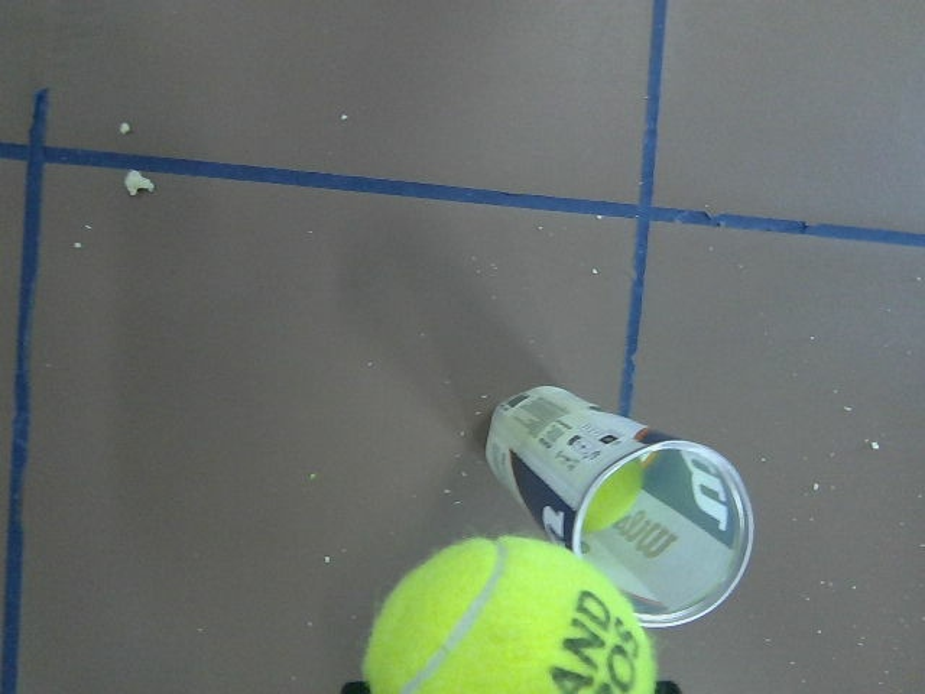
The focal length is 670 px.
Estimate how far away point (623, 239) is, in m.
0.479
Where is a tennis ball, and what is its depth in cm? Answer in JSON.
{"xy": [509, 615], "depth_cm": 13.6}
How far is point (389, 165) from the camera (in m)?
0.449
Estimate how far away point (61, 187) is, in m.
0.420
